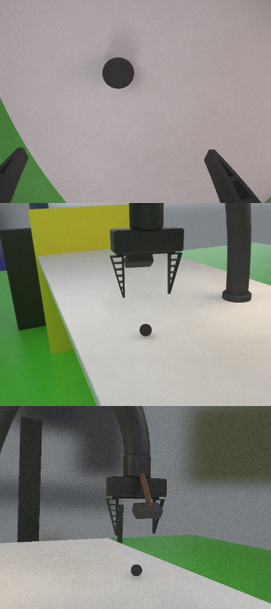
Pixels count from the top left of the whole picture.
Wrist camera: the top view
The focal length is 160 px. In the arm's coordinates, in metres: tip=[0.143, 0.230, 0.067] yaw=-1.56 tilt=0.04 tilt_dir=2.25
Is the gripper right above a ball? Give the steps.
Ball: at (118, 73)
Spot straight below the gripper: (119, 88)
Error right in the image ≈ -0.002 m
Error up in the image ≈ 0.018 m
Image right, in the arm's axes = (cos(yaw), sin(yaw)) = (cos(-1.56), sin(-1.56)) = (0.011, -1.000)
Image up, in the arm's axes = (-sin(yaw), cos(yaw)) = (1.000, 0.011)
Move = error right * image right + error up * image up = -0.002 * (0.011, -1.000) + 0.018 * (1.000, 0.011) = (0.018, 0.002) m
New position = tip + move = (0.143, 0.230) + (0.018, 0.002) = (0.161, 0.232) m
Length of the move = sqrt(0.018^2 + 0.002^2) = 0.018 m
Lined up (within 0.02 m)? 0.018 < 0.02, so yes
